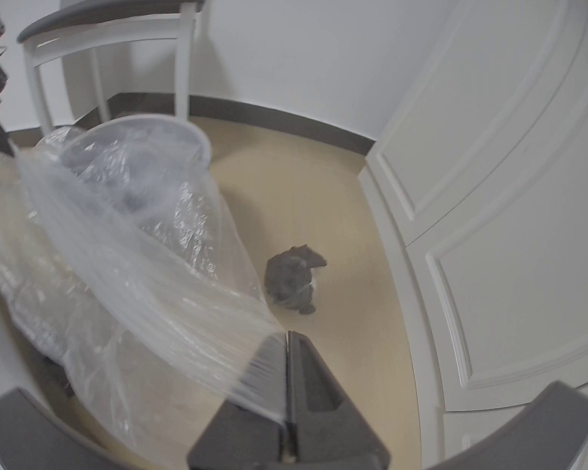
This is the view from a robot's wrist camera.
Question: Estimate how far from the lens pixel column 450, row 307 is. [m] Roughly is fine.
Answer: It's 0.33 meters away.

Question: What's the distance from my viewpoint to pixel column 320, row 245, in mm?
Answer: Roughly 503 millimeters.

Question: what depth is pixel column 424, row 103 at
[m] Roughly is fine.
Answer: Roughly 0.42 meters.

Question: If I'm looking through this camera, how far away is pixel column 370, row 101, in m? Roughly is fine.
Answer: It's roughly 0.70 meters from the lens.

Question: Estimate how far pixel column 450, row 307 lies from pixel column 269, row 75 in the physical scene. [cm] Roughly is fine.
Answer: It's about 89 centimeters.

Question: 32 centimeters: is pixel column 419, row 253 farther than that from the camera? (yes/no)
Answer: Yes

